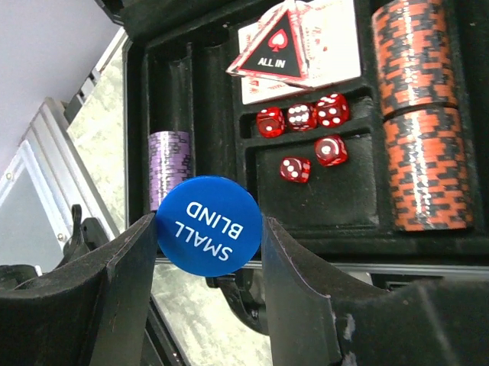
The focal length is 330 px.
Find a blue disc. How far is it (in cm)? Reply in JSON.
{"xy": [208, 216], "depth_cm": 14.7}
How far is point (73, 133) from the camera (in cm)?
43.5
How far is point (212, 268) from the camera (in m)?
0.152
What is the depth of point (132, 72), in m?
0.316
